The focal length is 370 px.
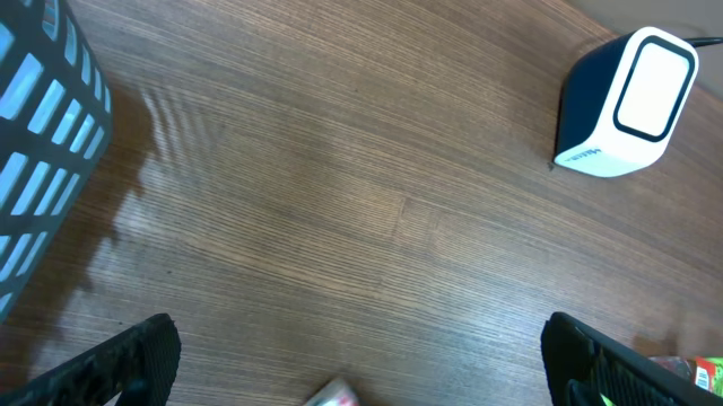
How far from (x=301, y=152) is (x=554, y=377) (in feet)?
0.84

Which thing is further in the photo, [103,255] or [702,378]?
[702,378]

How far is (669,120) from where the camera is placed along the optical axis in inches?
13.53

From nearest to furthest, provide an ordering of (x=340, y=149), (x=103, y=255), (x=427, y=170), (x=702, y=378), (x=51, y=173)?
1. (x=51, y=173)
2. (x=103, y=255)
3. (x=340, y=149)
4. (x=427, y=170)
5. (x=702, y=378)

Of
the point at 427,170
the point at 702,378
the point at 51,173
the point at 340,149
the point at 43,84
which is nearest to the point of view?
the point at 43,84

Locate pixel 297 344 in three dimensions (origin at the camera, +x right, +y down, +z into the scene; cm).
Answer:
(-5.2, 11.2, 29.3)

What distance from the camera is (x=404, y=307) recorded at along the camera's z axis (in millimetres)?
323

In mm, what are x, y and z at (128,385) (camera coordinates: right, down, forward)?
(-49, 38, 76)

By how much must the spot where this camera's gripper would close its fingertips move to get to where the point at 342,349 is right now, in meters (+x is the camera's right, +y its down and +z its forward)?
(-0.016, 0.086, 0.208)

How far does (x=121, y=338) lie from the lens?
0.08m

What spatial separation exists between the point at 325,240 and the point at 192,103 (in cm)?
15.2

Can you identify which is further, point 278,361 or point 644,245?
point 644,245

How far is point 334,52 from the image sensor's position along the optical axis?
32.7cm

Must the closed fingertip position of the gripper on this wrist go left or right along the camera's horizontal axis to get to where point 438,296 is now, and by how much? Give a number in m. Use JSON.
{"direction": "right", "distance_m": 0.070}

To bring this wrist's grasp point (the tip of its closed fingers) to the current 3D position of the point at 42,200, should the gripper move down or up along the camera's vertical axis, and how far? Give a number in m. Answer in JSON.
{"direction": "up", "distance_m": 0.036}

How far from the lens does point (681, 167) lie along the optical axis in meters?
0.45

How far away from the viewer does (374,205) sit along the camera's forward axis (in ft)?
1.06

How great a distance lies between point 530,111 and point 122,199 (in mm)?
384

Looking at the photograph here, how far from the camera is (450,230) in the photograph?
0.34 m

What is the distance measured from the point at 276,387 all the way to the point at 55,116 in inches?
9.08

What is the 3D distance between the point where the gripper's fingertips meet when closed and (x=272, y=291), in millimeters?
211

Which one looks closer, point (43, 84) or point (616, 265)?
point (43, 84)

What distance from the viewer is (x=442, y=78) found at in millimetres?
357

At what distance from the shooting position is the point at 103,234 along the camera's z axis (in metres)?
0.26

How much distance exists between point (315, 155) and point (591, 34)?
361 mm

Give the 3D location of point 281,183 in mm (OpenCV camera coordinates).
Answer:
(-67, -17, 302)

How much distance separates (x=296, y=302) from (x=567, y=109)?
0.33 metres
